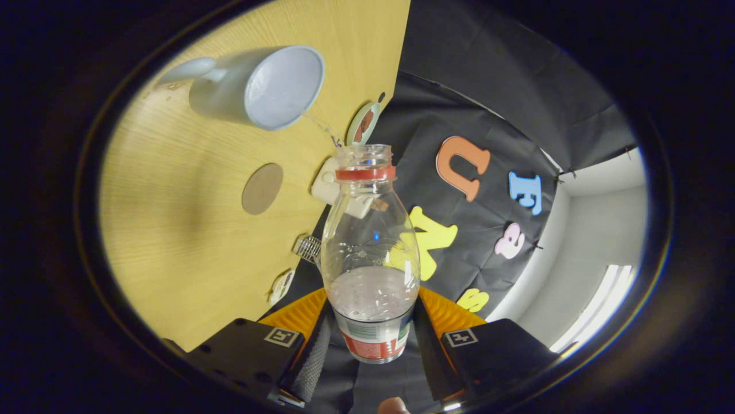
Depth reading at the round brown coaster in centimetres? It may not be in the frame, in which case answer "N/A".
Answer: Approximately 33.1 cm
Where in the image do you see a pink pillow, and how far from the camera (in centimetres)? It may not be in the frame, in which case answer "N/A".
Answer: N/A
